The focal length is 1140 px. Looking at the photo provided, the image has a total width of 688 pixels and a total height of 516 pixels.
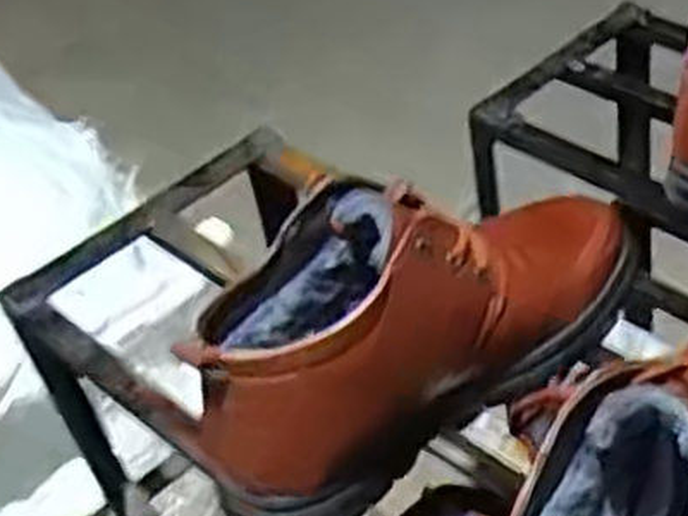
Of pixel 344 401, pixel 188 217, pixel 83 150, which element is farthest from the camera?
pixel 83 150

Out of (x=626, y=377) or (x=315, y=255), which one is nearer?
(x=626, y=377)

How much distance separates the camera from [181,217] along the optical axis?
0.87m

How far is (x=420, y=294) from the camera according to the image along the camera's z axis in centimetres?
58.6

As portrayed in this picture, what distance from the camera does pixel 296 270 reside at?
2.037ft

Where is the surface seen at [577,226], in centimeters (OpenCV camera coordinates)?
(14.0, -1.9, 67.5)

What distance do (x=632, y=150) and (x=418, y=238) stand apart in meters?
0.70

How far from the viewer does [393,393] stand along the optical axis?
1.984 ft

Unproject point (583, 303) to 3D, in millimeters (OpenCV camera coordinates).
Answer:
(142, 27, 666)

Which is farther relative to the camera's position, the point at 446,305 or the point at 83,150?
the point at 83,150

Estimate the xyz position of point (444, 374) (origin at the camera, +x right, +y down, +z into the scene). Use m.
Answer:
(0.055, 0.064, 0.626)

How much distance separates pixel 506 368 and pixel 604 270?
8.5cm

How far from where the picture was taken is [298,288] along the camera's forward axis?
0.62 metres

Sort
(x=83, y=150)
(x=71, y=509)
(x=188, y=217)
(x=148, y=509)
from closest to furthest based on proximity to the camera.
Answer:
1. (x=188, y=217)
2. (x=148, y=509)
3. (x=71, y=509)
4. (x=83, y=150)

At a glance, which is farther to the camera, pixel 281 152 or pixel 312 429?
pixel 281 152

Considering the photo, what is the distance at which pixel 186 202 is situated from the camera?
874mm

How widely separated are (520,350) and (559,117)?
1.37 m

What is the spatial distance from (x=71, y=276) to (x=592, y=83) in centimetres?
51.7

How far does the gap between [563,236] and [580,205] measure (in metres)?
0.03

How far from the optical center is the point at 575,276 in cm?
65.2

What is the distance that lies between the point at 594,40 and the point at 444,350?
582mm

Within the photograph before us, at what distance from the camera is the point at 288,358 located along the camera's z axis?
1.880 ft

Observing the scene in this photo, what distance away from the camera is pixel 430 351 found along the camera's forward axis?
2.000 ft
